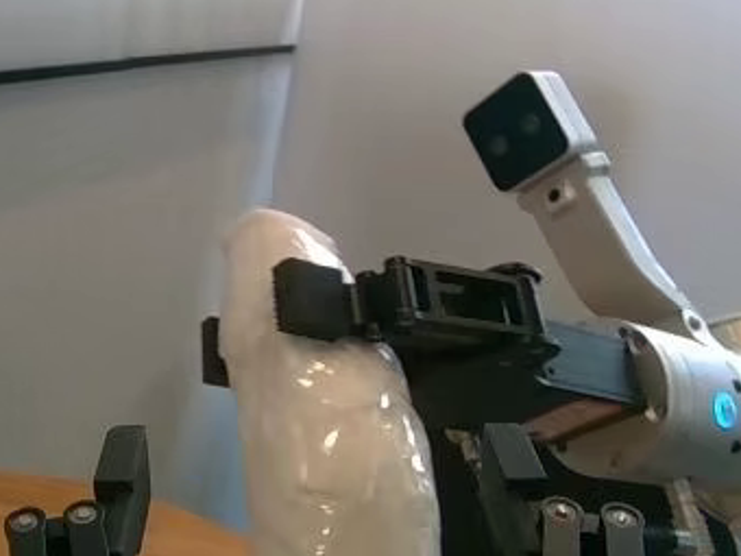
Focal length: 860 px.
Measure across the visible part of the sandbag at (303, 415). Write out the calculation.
Real size ≈ 4.0 cm
Opposite edges: (239, 425), (411, 400)
Apparent size = √((411 − 239)² + (425 − 400)²) = 174 px
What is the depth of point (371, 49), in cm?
125.7
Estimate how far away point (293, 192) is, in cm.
133.1
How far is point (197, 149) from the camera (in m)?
1.106
